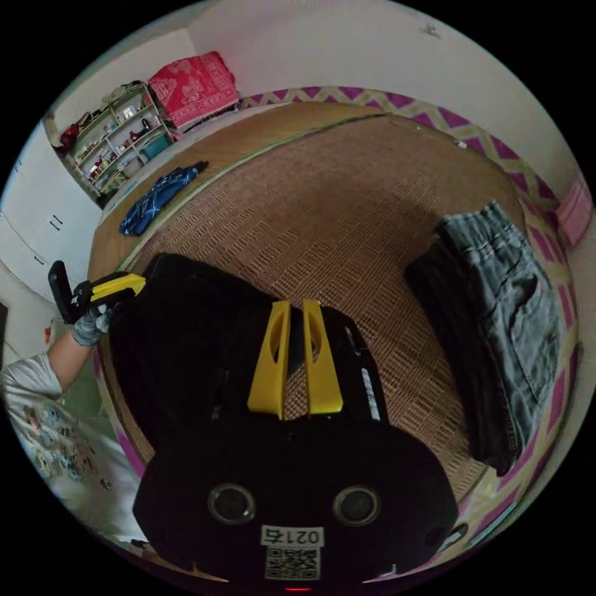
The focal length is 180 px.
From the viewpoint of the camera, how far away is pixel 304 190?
439 millimetres

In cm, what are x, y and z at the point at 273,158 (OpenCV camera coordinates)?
(-10.6, -56.8, 55.4)

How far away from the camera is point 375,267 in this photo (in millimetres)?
324

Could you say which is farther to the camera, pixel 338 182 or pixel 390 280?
pixel 338 182

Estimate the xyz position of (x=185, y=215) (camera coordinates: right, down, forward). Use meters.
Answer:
(-0.393, -0.301, 0.487)

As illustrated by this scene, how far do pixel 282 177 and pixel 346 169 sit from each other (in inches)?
8.13

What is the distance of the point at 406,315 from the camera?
0.922 feet

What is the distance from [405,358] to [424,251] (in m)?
0.239

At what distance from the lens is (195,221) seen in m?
0.458

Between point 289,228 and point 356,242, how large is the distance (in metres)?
0.155

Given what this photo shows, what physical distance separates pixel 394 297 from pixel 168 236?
0.656 m

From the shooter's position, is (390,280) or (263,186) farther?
(263,186)

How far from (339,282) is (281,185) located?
366 millimetres

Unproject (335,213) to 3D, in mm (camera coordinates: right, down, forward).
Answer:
(84, -217, 391)

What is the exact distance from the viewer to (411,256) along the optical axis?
1.060 feet

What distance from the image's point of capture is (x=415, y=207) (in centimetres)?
37.7

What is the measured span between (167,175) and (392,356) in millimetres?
1205

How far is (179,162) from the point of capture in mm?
818

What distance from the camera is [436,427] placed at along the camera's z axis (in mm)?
201

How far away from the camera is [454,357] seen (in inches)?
8.47

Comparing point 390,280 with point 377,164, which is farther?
point 377,164
